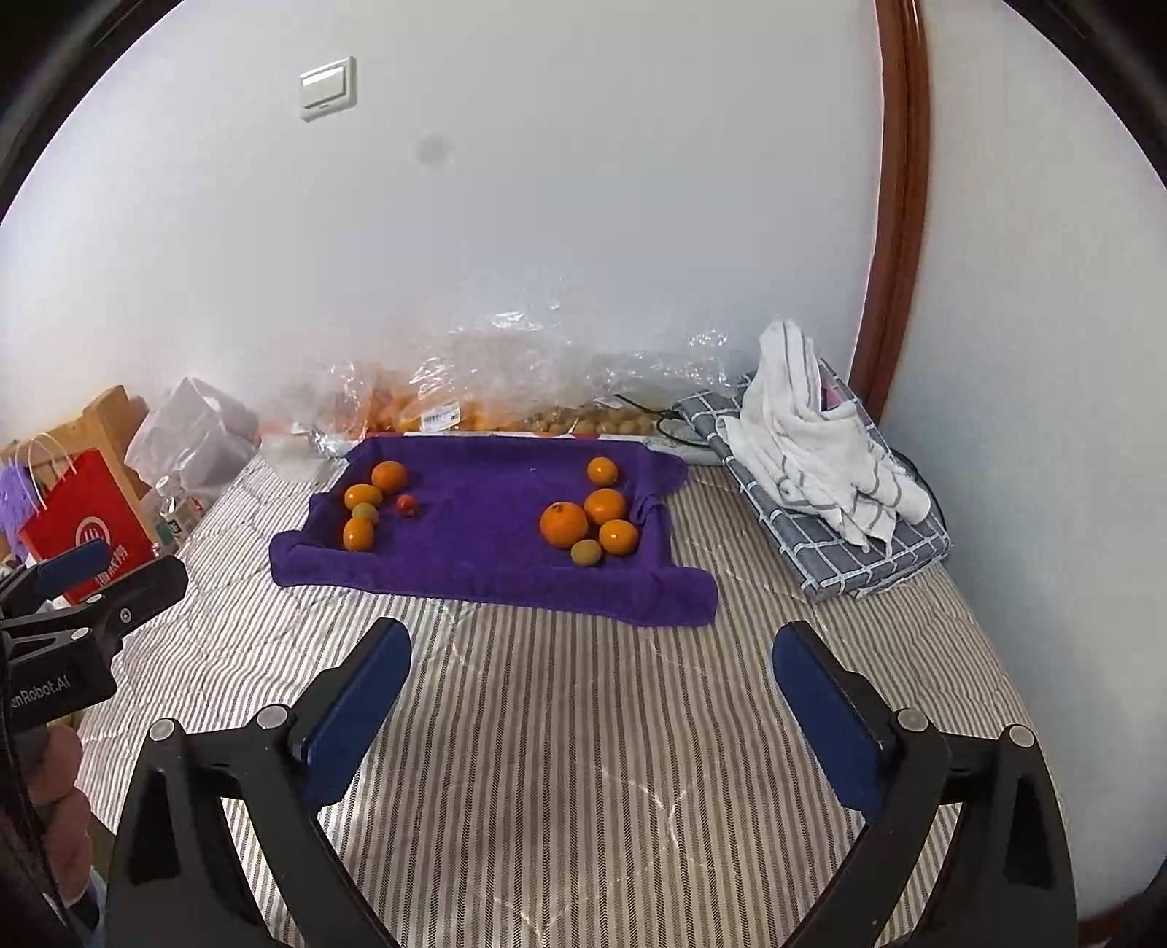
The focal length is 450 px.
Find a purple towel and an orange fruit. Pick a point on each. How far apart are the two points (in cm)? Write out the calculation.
Purple towel: pixel (472, 545), depth: about 40.5 cm
Orange fruit: pixel (565, 521), depth: about 38.5 cm
Offset across the image: about 9.1 cm
Depth offset = 40.5 - 38.5 = 2.0 cm
Total distance = sqrt(offset across the image^2 + depth offset^2) = sqrt(9.1^2 + 2.0^2) = 9.3 cm
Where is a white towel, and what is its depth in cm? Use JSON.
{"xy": [816, 459], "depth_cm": 39.6}
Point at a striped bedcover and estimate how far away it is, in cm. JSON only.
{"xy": [565, 778], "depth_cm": 23.7}
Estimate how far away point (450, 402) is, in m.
0.566
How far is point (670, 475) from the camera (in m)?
0.485
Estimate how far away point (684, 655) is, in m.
0.314
